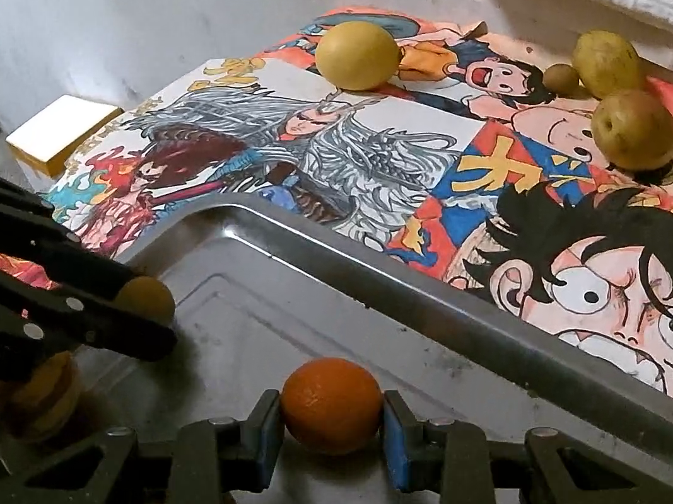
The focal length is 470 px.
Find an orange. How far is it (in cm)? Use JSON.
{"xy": [331, 399], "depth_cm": 13.3}
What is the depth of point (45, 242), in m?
0.174
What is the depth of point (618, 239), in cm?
21.2
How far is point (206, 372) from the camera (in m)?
0.191
